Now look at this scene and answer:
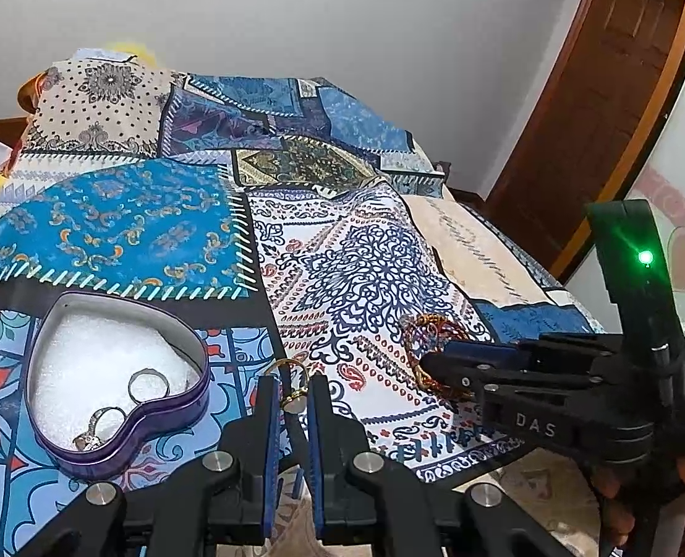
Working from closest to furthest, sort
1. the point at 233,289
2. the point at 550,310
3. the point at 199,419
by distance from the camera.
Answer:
the point at 199,419
the point at 233,289
the point at 550,310

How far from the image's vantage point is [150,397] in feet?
0.530

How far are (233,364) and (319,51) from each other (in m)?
1.519

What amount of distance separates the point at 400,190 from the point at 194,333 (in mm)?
570

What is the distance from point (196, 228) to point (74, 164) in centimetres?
30.9

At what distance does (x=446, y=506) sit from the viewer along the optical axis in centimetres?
6.9

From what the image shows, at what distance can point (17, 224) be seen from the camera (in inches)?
8.22

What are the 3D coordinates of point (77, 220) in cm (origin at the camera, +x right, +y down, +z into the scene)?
(-20.6, -4.8, 24.4)

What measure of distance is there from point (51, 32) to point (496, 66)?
81.03 inches

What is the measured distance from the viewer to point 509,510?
6.2cm

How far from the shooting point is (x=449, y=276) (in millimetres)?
331

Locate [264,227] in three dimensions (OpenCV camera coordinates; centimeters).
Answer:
(-6.9, -4.6, 33.5)

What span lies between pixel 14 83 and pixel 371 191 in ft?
4.831

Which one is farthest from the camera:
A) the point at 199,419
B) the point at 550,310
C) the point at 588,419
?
the point at 550,310

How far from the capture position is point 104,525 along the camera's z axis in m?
0.049

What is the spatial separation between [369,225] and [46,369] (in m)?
0.267

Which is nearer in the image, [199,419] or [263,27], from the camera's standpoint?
[199,419]

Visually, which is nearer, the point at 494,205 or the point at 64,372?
the point at 64,372

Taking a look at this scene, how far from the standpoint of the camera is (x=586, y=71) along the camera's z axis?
151.8 cm

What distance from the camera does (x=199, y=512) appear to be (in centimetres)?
5.9

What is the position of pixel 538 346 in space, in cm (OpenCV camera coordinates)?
(12.3, 4.0, 21.2)

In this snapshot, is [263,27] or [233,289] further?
[263,27]

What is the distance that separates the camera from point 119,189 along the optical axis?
0.980ft
